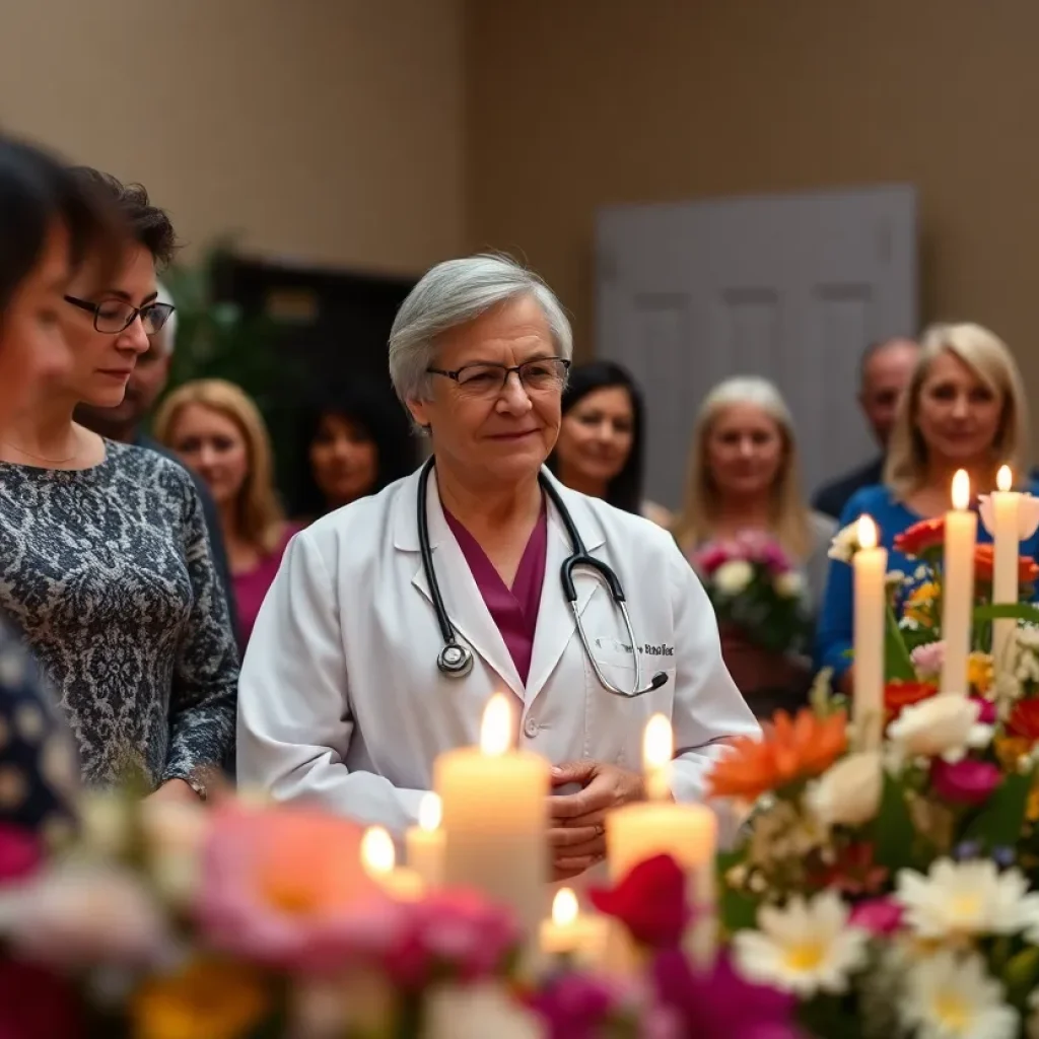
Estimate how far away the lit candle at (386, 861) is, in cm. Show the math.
Opposite edges: (366, 828), (418, 898)
True size ≈ 5.4 cm
Apparent size = √((418 − 366)² + (898 − 828)²) = 87 px
Focal length ≈ 2510 px
Distance from the camera = focal length × true size ÷ apparent size = 2510 × 5.4 ÷ 87 = 155.8 cm
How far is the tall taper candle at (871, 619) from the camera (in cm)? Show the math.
Opposite edges: (868, 516), (868, 751)
True size ≈ 15.7 cm
Apparent size = 751 − 516 = 235 px
Distance from the camera = focal length × true size ÷ apparent size = 2510 × 15.7 ÷ 235 = 167.7 cm
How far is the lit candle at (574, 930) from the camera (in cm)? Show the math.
Opposite edges: (569, 887), (550, 955)
True size ≈ 4.5 cm
Apparent size = √((569 − 550)² + (955 − 887)²) = 71 px
Distance from the camera = focal length × true size ÷ apparent size = 2510 × 4.5 ÷ 71 = 159.1 cm
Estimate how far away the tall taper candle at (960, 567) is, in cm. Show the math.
Opposite edges: (961, 468), (954, 692)
True size ≈ 15.5 cm
Apparent size = √((961 − 954)² + (692 − 468)²) = 224 px
Distance from the camera = focal length × true size ÷ apparent size = 2510 × 15.5 ÷ 224 = 173.7 cm
